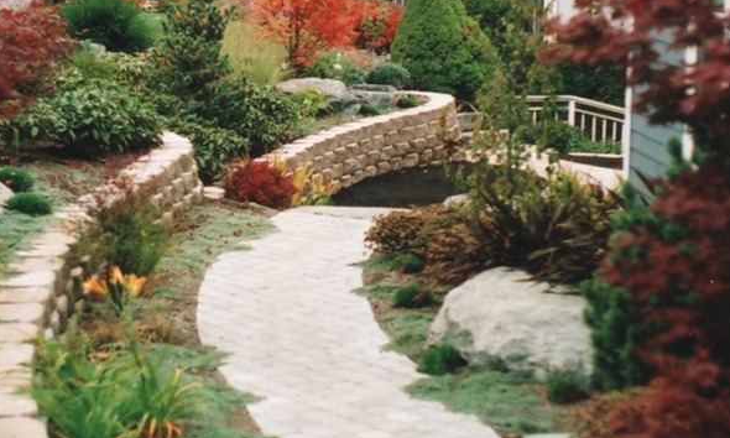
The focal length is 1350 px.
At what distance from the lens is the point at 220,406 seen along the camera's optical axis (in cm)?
728

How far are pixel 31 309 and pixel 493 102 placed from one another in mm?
3595

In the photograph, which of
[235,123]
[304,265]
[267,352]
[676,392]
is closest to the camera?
[676,392]

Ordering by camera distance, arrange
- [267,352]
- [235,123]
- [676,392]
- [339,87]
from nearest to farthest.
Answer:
[676,392] < [267,352] < [235,123] < [339,87]

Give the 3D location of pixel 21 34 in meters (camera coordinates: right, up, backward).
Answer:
(-2.02, 1.09, -7.85)

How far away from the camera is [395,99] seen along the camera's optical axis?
1993 centimetres

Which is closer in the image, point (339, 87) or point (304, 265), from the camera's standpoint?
point (304, 265)

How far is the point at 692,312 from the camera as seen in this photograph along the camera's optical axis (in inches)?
186

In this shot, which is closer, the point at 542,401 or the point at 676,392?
the point at 676,392

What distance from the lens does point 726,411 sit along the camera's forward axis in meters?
4.59

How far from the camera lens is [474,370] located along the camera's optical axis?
26.4 feet

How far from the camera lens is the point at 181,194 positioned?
1298cm

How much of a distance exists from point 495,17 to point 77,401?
2128 centimetres

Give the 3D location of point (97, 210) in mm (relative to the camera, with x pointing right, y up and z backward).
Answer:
(-1932, 58, -9657)

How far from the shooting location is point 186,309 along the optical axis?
956 cm

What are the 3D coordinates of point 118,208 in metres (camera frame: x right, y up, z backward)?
(-1.78, 0.08, -9.65)

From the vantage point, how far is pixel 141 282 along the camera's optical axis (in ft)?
30.9

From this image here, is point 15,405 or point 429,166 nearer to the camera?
point 15,405

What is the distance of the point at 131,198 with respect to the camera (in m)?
9.78

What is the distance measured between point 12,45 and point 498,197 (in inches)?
132

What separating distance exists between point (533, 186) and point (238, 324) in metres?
2.23

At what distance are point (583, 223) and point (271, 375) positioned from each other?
2215 millimetres

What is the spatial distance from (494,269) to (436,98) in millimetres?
12284
